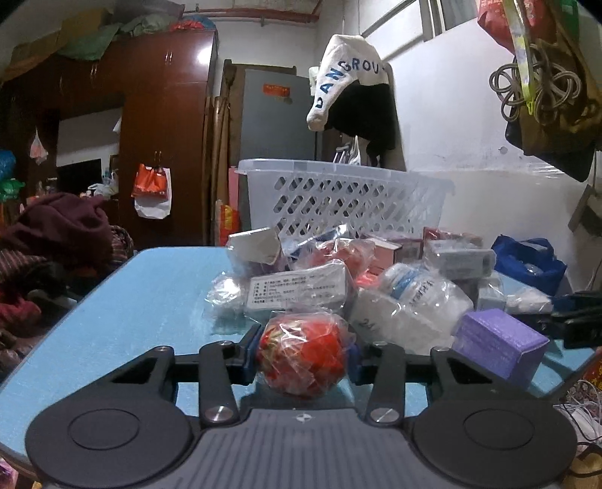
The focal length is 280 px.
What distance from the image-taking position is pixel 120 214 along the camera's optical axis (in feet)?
6.724

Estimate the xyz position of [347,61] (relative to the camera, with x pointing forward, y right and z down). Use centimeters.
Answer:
(110.0, 23.2, -101.9)

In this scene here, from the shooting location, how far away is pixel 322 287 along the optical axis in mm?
167

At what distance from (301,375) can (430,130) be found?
4.191 feet

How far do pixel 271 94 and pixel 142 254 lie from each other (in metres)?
2.604

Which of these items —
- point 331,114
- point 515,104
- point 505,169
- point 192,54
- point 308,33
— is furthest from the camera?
point 308,33

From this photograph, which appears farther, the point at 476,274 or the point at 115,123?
the point at 115,123

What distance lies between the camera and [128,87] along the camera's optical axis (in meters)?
1.729

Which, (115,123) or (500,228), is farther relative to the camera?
(115,123)

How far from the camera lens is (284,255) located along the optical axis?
0.216 m

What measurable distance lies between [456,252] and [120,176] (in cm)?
254.8

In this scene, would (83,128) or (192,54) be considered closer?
(192,54)

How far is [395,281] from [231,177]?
263.6 cm

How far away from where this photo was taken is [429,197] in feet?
1.052

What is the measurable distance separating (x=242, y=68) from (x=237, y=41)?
1.350 ft

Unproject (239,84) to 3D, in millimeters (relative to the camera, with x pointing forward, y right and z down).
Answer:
(2340, -617, -1836)

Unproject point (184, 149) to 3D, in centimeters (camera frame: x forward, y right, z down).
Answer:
(205.5, -96.5, -98.5)

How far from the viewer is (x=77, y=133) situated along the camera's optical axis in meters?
2.026

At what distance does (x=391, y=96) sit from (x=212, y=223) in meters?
1.840

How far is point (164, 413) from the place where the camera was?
0.055 metres

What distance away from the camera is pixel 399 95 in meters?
1.211

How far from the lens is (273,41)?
2.344m

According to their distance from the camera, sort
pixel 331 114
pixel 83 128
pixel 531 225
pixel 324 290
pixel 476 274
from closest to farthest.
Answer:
1. pixel 324 290
2. pixel 476 274
3. pixel 531 225
4. pixel 331 114
5. pixel 83 128
